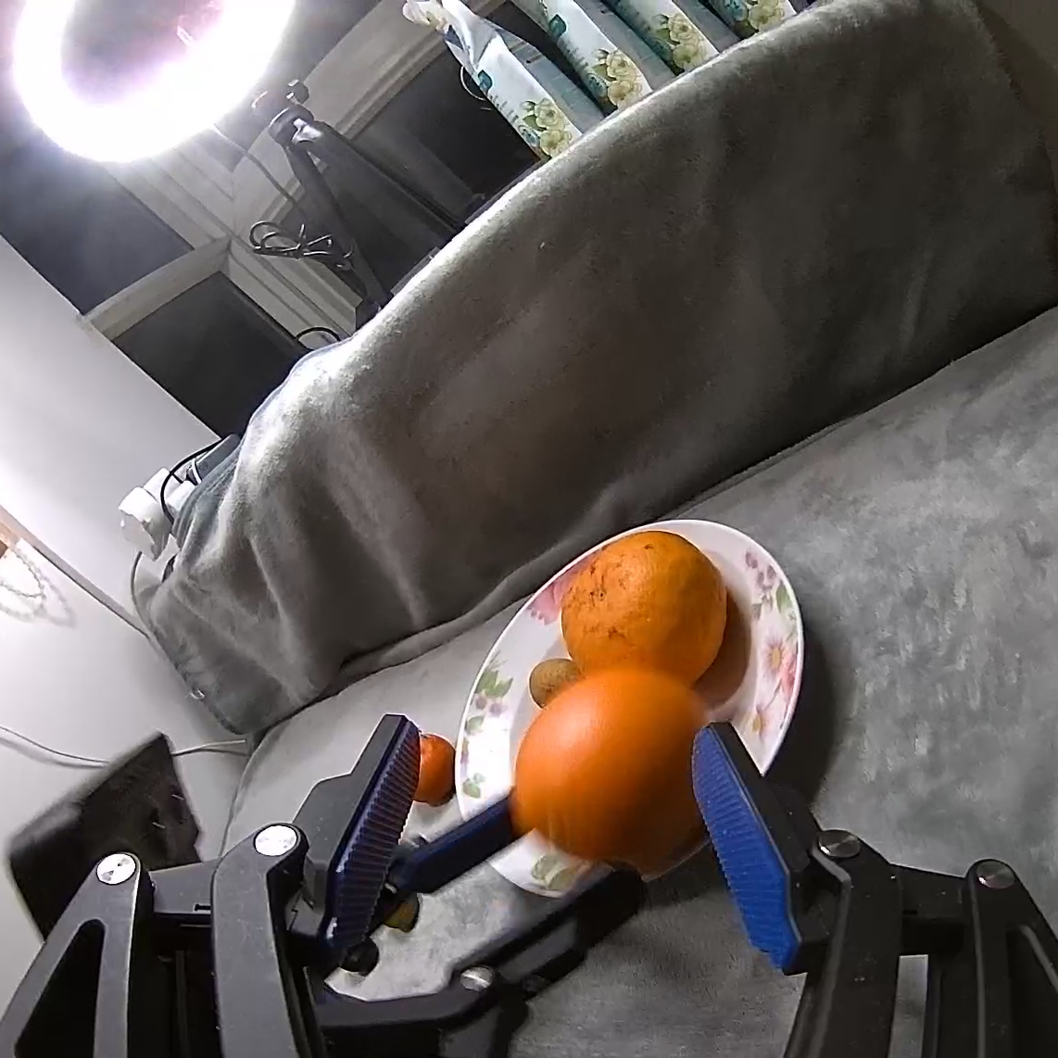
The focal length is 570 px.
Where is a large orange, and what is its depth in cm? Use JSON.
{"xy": [647, 604], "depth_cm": 21.4}
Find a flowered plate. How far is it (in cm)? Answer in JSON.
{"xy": [749, 687], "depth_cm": 21.1}
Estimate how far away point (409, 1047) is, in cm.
9.1
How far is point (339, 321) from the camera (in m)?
1.018
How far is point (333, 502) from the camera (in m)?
0.372
